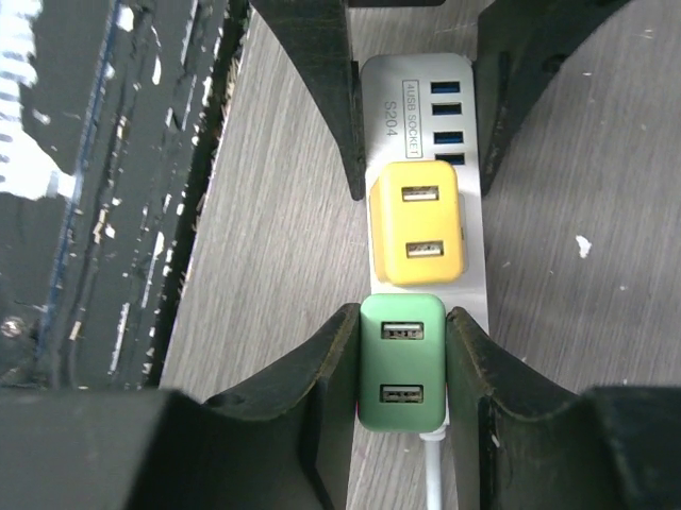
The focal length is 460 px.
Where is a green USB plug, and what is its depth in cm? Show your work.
Location: (401, 318)
Edge pixels: (401, 293), (401, 431)
Span in the image = 431 - 293 = 138 px
Real span ≈ 3.9 cm
Depth = focal length * real span / span in the image = 460 * 3.9 / 138 = 13.0 cm
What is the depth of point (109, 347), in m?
0.24
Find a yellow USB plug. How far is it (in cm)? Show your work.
Location: (414, 193)
Edge pixels: (411, 161), (421, 284)
Span in the image = sqrt((421 - 411)^2 + (284 - 161)^2) = 123 px
Real span ≈ 4.0 cm
Depth = focal length * real span / span in the image = 460 * 4.0 / 123 = 15.0 cm
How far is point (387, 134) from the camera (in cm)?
19.2
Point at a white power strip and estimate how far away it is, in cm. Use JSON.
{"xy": [417, 85], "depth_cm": 19.4}
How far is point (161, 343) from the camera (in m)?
0.24
